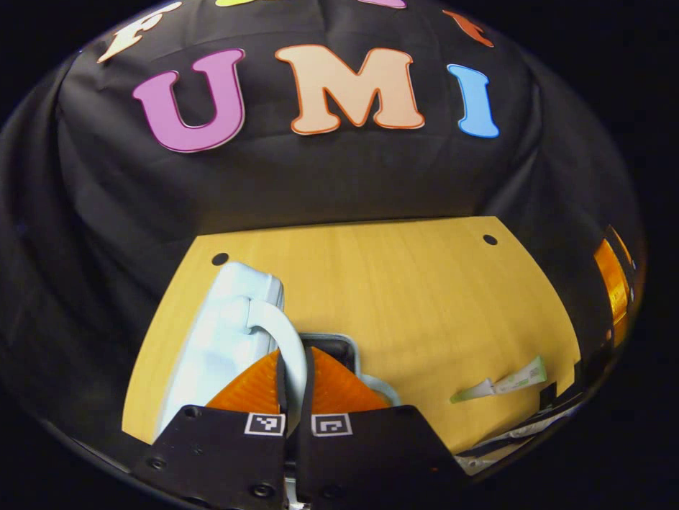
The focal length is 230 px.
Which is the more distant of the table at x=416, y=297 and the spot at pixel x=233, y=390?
Between the table at x=416, y=297 and the spot at pixel x=233, y=390, the greater distance from the camera belongs to the table at x=416, y=297.
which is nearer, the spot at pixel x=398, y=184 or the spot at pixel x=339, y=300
The spot at pixel x=398, y=184 and the spot at pixel x=339, y=300 differ in depth, and the closer of them is the spot at pixel x=339, y=300.
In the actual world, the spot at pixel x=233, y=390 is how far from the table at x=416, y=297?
A straight line from the spot at pixel x=233, y=390 to the table at x=416, y=297 would be 46.9 cm long.
